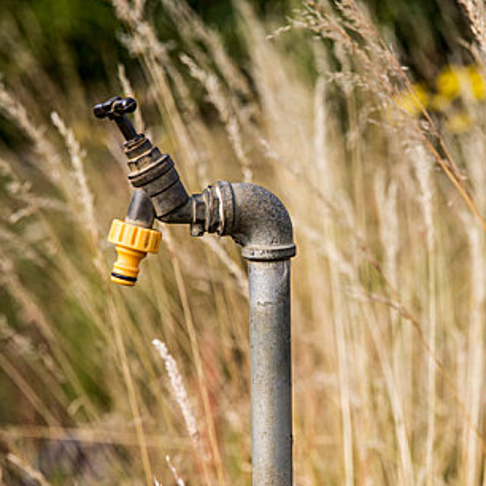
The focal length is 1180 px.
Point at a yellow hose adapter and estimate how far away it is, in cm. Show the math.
Position in the image: (131, 250)
Endpoints: (121, 285), (137, 226)
Apparent size = sqrt((137 - 121)^2 + (285 - 226)^2) = 61 px
Real size: about 3.8 cm
Depth = focal length * real size / apparent size = 1180 * 3.8 / 61 = 73.5 cm
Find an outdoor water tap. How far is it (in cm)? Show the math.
Position in the image: (148, 196)
Endpoints: (134, 99), (134, 285)
Apparent size = 285 - 99 = 186 px
Real size: about 11.7 cm
Depth = focal length * real size / apparent size = 1180 * 11.7 / 186 = 74.2 cm
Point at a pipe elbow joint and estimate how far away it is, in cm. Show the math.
Position in the image: (254, 221)
Endpoints: (219, 181), (289, 258)
Apparent size = sqrt((289 - 219)^2 + (258 - 181)^2) = 104 px
Real size: about 6.8 cm
Depth = focal length * real size / apparent size = 1180 * 6.8 / 104 = 77.2 cm
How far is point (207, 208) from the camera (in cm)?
76.8
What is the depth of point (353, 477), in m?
1.130
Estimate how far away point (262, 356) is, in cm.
77.3
